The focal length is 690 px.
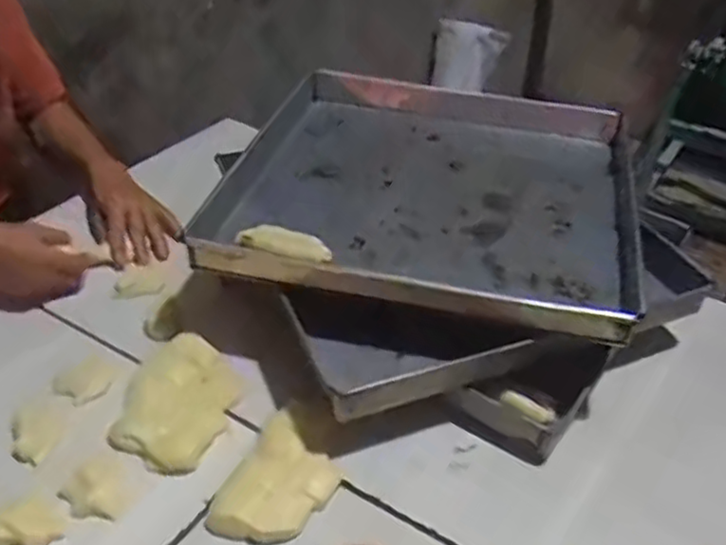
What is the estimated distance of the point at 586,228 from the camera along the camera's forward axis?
803mm

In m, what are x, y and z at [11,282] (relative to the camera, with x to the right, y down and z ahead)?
(-0.392, 0.012, 0.804)

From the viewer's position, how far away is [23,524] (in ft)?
1.956

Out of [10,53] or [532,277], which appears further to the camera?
[10,53]

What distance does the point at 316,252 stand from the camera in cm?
73.4

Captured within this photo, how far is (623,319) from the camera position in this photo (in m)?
0.623

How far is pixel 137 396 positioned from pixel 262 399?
0.408 feet

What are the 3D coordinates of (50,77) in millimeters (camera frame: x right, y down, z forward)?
(-452, -283, 1043)

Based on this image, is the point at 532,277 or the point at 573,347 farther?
the point at 532,277

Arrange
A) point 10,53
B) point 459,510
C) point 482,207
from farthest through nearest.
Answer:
1. point 10,53
2. point 482,207
3. point 459,510

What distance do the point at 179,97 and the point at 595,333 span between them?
53.06 inches

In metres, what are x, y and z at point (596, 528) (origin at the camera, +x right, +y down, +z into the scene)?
(0.229, 0.251, 0.659)

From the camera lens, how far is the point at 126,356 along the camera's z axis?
76.5 cm

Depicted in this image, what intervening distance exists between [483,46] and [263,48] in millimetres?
875

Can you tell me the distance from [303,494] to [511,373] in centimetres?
23.8

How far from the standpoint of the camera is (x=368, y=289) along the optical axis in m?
0.677

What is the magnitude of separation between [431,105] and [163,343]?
1.671 feet

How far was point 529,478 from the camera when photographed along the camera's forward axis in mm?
670

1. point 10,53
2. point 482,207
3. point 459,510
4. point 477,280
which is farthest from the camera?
point 10,53

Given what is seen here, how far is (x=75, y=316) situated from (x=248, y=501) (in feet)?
1.132

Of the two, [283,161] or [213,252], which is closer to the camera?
[213,252]

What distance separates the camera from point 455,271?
0.734 m

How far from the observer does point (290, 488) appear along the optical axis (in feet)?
2.042
